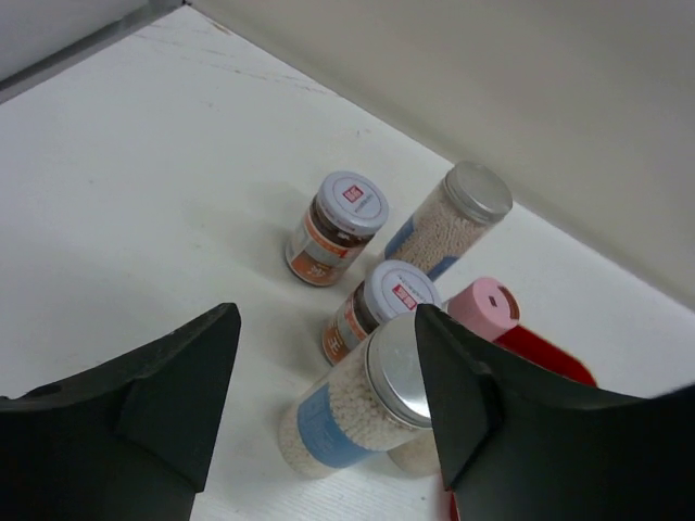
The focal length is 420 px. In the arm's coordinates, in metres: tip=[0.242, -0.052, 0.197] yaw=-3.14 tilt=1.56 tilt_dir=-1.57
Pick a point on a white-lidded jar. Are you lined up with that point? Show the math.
White-lidded jar: pixel (396, 287)
Where the gripper would land if lowered straight down: (204, 451)
Error right in the picture ≈ 0.096 m
Error up in the picture ≈ 0.101 m
Picture right, in the arm's axes = (cos(yaw), sin(yaw)) = (cos(-3.14), sin(-3.14)) = (-1.000, -0.002)
Picture up, in the arm's axes = (-sin(yaw), cos(yaw)) = (0.002, -1.000)
Move = error right × picture right + error up × picture up = 0.096 × (-1.000, -0.002) + 0.101 × (0.002, -1.000) = (-0.096, -0.101) m
Target = tip + move = (0.242, -0.052) + (-0.096, -0.101) = (0.146, -0.153) m
Length of the move = √((-0.096)² + (-0.101)²) = 0.139 m
Lined up (within 0.02 m)? 0.139 ≥ 0.02, so no
